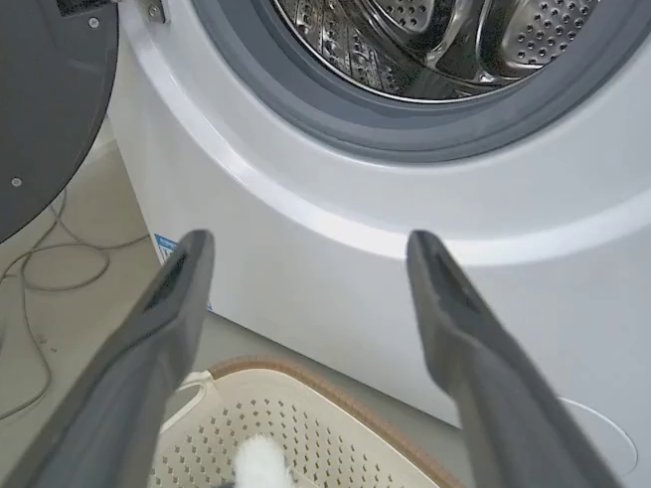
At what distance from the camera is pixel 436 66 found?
70.1 centimetres

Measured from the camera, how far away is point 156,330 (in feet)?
0.273

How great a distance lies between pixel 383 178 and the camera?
393 mm

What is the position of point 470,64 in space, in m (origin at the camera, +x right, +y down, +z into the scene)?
(0.201, -0.250, 0.676)

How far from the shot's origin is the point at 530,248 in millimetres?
349

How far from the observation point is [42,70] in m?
0.373

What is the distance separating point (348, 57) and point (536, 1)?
0.246m

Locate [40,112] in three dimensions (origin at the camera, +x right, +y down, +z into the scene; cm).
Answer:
(-23.9, -11.0, 39.0)

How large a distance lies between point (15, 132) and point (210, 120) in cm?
16.5

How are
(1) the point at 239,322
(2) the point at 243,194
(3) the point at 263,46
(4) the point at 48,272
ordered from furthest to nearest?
(4) the point at 48,272, (1) the point at 239,322, (2) the point at 243,194, (3) the point at 263,46

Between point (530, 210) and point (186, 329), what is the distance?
1.004 feet

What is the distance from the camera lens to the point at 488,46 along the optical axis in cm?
64.9

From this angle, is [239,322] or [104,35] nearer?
[104,35]

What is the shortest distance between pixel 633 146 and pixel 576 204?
1.97 inches

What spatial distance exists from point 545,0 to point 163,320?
657 mm

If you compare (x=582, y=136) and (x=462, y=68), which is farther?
(x=462, y=68)

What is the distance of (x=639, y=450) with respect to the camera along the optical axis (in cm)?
40.1

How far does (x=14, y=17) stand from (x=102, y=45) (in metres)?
0.066

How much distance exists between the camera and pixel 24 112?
0.384 meters

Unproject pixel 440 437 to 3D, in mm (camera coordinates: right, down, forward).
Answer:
(120, 203, 529)

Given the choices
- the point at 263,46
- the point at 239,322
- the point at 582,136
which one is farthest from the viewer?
the point at 239,322

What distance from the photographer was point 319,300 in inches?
19.94

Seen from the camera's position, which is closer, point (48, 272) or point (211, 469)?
point (211, 469)
